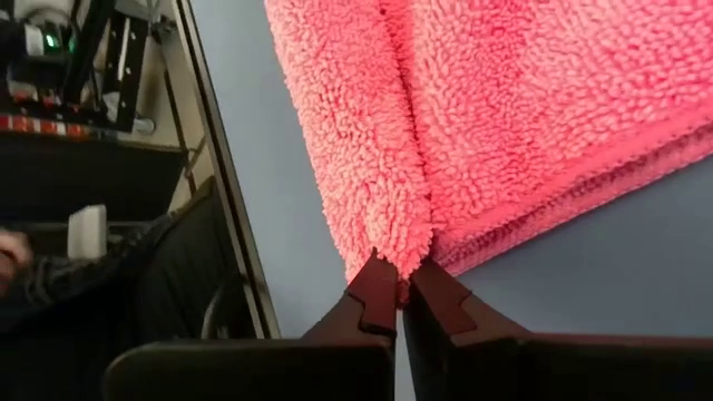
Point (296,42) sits 0.12 m from the camera.
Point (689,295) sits 0.09 m from the camera.
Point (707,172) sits 0.09 m from the camera.
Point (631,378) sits 0.03 m from the camera.
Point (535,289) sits 0.12 m from the camera.
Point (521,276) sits 0.12 m from the camera.
